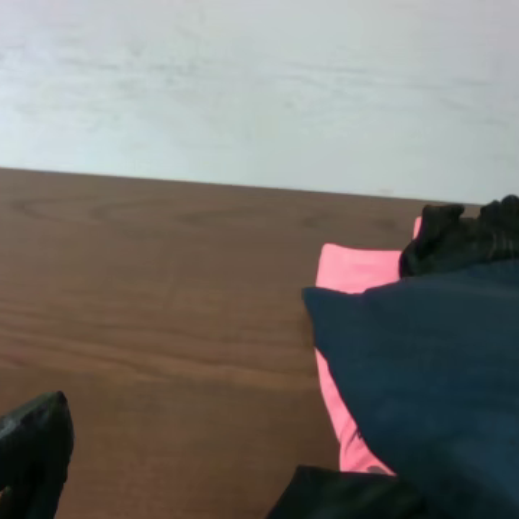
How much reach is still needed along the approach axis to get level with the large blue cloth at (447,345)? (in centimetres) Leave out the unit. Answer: 19.5
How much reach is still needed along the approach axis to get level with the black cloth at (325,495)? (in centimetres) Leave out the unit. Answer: 10.0
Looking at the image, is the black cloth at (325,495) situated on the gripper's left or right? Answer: right
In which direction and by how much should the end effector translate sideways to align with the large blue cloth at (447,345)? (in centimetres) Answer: right 10.2
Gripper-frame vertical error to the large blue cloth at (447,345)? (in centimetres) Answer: down 11.6
